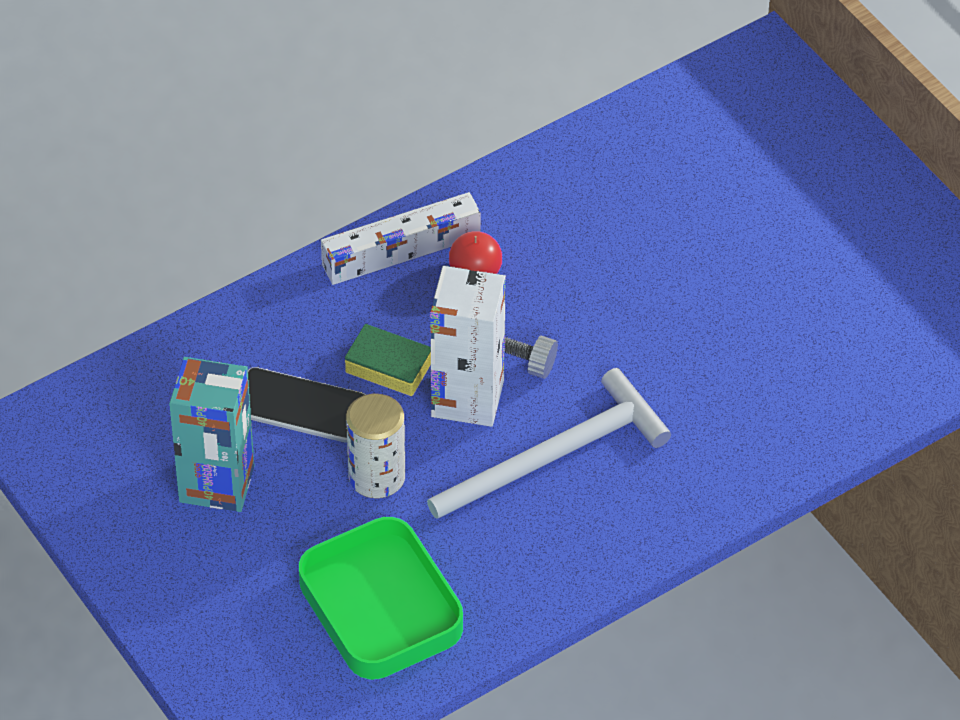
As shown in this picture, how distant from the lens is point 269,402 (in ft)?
14.54

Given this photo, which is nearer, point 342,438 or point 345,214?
point 342,438

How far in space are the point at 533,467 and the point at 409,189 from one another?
151.7 centimetres

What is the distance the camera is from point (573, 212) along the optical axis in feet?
15.18

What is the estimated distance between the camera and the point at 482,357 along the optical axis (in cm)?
432.0

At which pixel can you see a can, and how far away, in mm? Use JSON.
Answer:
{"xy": [376, 445], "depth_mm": 4270}

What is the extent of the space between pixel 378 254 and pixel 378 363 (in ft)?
0.55

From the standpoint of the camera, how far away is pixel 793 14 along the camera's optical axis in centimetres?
479.7

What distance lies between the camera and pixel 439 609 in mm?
4256

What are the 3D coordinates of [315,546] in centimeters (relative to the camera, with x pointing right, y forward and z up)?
(-18.8, 427.3, -21.3)

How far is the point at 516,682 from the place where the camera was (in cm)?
525.9

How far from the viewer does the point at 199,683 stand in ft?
13.77

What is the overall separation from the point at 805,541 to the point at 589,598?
1.19 metres

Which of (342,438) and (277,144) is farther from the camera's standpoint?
(277,144)

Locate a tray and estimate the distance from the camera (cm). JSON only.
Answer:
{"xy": [380, 597], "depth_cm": 426.6}

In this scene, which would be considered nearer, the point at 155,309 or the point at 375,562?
the point at 375,562

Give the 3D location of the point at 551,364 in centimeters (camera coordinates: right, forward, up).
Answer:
(8.5, 446.5, -0.5)

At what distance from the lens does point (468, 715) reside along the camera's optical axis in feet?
17.14

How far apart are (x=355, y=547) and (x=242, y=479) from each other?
0.499 feet
